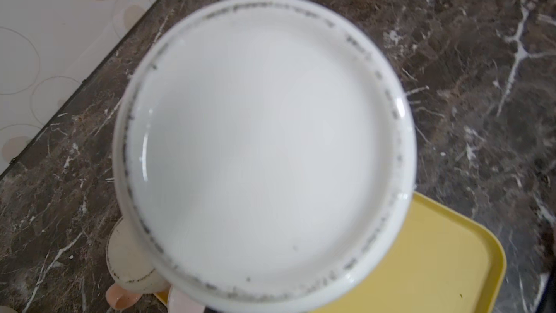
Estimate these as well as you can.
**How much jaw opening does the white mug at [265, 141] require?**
About 7 centimetres

